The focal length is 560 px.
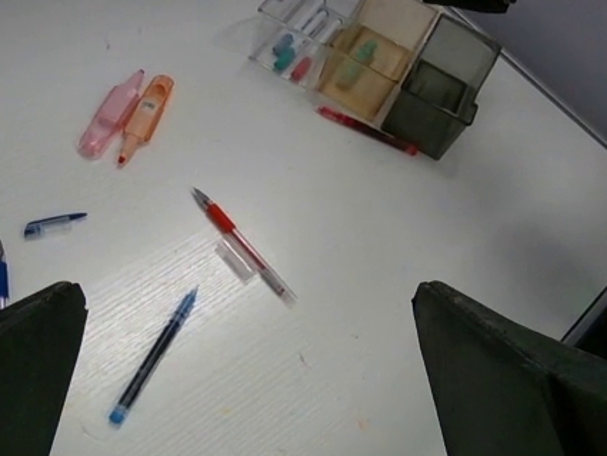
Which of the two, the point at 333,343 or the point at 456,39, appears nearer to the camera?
the point at 333,343

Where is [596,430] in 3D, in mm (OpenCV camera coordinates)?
(36, 25, 70)

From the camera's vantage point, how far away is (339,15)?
0.682 metres

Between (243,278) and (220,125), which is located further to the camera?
(220,125)

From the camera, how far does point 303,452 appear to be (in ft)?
1.348

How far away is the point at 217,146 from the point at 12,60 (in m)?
0.211

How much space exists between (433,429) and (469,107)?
32.8cm

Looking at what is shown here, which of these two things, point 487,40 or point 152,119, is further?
point 487,40

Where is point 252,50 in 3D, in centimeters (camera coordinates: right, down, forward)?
(-5.7, -19.4, 60.9)

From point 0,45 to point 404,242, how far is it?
1.418 ft

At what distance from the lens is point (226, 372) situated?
1.391 feet

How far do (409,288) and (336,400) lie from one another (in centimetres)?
13.2

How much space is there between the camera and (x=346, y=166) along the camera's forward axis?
57.1cm

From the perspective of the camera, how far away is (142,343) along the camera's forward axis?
1.361ft

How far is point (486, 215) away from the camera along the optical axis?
59.5 cm

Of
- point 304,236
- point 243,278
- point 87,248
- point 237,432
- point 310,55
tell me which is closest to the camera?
point 237,432

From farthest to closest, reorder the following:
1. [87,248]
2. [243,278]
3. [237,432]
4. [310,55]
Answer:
[310,55] → [243,278] → [87,248] → [237,432]

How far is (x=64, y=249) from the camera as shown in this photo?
1.421 feet

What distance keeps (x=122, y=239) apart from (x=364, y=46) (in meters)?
0.391

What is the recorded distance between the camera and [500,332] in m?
0.104

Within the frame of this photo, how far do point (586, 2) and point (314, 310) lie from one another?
54.8 cm

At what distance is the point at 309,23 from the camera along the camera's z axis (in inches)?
25.90

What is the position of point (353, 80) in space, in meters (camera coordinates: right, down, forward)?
(0.051, -0.151, 0.580)
